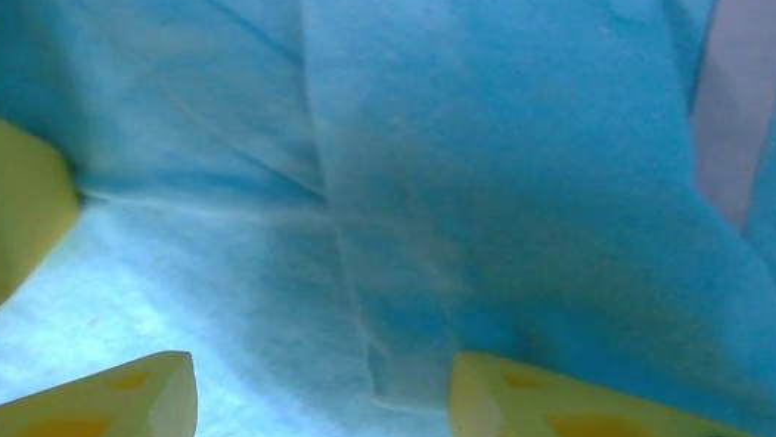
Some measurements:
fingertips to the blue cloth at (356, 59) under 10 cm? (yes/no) Yes.
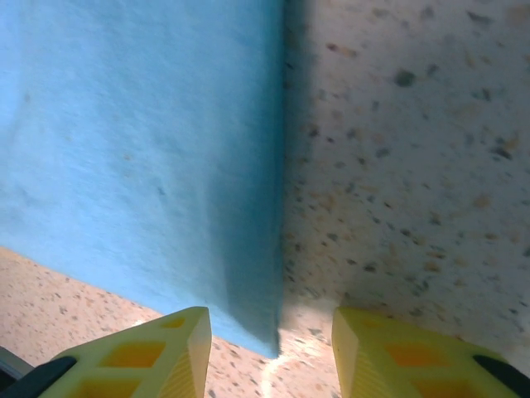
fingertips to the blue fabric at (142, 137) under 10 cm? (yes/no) Yes.
